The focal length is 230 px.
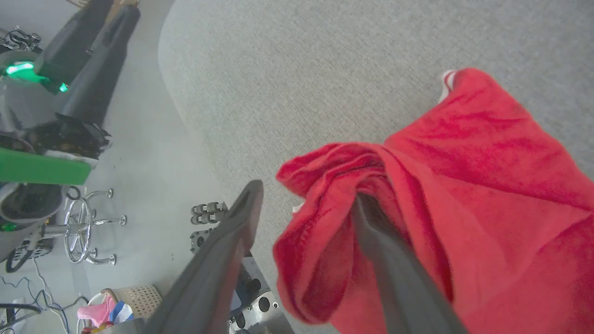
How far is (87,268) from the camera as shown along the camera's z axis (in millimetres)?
1060

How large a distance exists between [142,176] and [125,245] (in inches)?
11.73

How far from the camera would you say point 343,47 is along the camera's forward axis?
0.588 ft

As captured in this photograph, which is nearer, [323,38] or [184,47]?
[323,38]

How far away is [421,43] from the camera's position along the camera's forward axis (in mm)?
151

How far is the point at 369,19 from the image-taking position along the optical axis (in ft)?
0.559

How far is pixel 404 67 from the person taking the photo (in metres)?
0.155

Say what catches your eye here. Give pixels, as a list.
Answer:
- garment (487,162)

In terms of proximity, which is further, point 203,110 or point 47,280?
point 47,280

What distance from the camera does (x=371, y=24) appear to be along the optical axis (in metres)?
0.169

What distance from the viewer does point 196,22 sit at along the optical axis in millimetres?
284

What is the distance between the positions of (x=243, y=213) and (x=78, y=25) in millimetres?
198

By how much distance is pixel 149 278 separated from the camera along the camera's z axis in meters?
0.867

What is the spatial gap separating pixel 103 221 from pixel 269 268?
47.97 inches

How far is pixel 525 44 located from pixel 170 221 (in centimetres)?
100.1

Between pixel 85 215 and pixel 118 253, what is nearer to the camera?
pixel 118 253

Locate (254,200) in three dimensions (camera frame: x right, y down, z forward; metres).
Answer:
(-0.017, 0.014, 0.089)

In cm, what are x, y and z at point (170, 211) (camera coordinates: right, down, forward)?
(-48.9, 17.6, 87.2)
